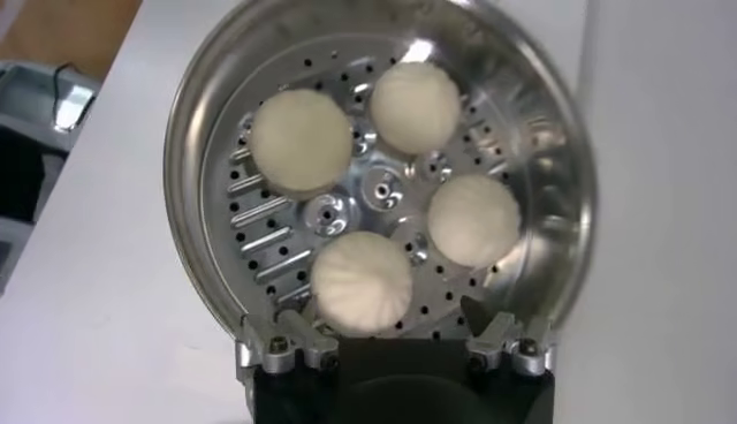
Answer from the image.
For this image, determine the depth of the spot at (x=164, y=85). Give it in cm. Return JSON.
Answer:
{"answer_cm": 44.0}
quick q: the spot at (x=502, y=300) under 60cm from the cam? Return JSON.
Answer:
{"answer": true}
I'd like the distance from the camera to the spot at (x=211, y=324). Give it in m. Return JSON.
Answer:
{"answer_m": 0.407}
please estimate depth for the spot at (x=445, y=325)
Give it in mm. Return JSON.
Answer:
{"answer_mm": 315}
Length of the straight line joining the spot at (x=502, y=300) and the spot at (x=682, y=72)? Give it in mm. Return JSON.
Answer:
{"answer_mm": 491}
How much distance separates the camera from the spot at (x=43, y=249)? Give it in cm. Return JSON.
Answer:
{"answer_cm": 38.3}
